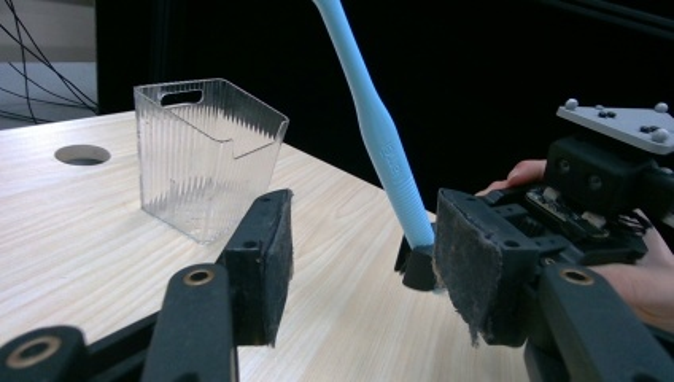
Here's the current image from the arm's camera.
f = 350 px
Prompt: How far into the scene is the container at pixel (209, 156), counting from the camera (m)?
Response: 0.267 metres

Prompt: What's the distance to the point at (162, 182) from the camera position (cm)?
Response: 30.0 centimetres

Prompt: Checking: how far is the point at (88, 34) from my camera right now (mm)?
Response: 1417 millimetres

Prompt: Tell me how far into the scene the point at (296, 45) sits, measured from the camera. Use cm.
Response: 101.3 centimetres

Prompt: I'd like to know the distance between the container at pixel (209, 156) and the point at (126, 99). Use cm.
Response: 135.7 centimetres

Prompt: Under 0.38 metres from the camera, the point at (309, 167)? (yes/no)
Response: no

